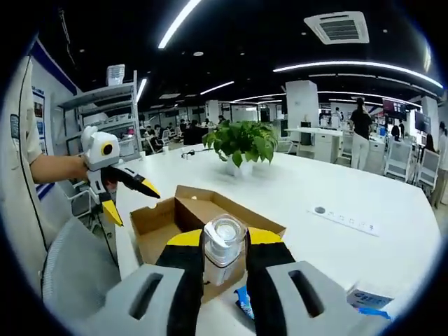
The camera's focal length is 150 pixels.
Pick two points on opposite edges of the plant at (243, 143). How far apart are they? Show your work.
Actual size: about 38.0 cm
Edges: (203, 142), (276, 145)
Apparent size = sqrt((276 - 203)^2 + (145 - 142)^2) = 73 px
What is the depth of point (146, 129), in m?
5.627
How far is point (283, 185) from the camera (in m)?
0.623
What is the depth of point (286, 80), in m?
4.798
